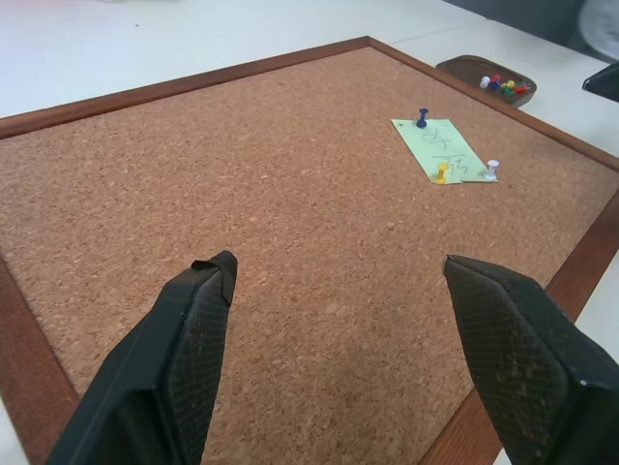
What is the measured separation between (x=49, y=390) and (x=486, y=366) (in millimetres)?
134

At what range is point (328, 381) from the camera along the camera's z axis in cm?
14.2

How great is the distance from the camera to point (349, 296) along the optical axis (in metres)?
0.170

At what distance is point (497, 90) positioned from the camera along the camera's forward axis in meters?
0.364

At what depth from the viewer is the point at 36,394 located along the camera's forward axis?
4.89 inches

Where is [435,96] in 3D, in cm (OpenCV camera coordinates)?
(11.1, -12.2, 33.1)

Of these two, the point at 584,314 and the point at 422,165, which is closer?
the point at 584,314

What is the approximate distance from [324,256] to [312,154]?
0.276 ft

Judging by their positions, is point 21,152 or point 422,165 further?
point 422,165

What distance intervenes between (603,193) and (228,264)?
0.904 ft

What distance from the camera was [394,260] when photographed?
189mm

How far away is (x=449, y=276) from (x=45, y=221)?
177 millimetres

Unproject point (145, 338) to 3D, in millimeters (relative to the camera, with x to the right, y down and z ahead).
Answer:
(-28, 18, 65)

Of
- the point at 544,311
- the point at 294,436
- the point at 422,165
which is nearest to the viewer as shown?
the point at 544,311

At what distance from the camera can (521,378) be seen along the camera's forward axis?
0.222 feet

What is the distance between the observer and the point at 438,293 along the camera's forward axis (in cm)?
17.9

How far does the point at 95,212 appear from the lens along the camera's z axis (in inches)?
7.25

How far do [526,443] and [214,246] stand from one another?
5.64 inches

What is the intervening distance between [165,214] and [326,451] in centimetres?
12.9

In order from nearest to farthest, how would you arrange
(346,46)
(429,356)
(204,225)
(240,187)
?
(429,356) < (204,225) < (240,187) < (346,46)

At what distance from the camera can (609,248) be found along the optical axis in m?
0.217

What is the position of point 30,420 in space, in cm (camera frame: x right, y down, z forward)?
(-8.8, 5.9, 12.0)

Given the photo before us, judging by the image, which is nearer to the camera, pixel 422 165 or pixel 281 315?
pixel 281 315
